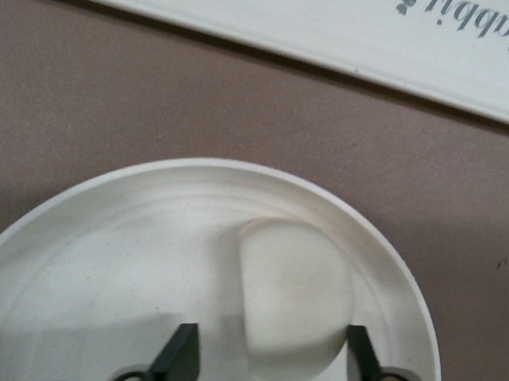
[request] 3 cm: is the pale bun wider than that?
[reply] Yes.
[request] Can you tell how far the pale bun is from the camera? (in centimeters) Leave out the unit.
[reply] 14.2
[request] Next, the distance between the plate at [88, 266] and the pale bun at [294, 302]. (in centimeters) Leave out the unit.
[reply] 8.7
